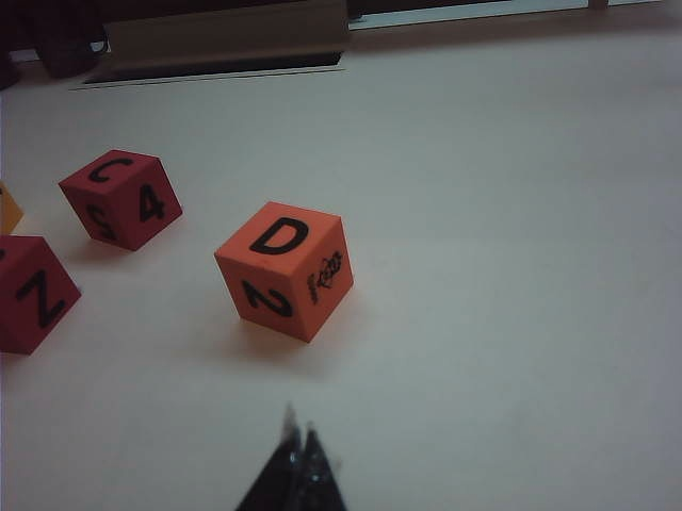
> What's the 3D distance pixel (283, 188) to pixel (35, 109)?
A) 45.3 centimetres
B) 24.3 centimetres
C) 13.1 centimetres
A) 45.3 centimetres
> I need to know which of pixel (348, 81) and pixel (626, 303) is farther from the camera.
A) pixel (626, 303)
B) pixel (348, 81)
B) pixel (348, 81)
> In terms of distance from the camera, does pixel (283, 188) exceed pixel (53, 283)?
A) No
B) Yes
B) Yes
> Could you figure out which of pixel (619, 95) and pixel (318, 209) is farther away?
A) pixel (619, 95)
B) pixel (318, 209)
A) pixel (619, 95)
